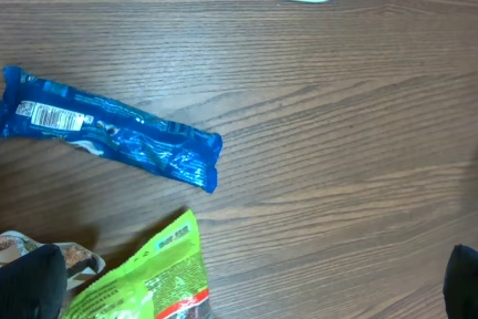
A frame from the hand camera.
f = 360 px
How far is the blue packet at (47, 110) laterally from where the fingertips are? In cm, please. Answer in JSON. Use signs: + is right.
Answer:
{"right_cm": -16.2}
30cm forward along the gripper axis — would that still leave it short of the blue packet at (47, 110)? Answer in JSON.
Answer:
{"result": false}
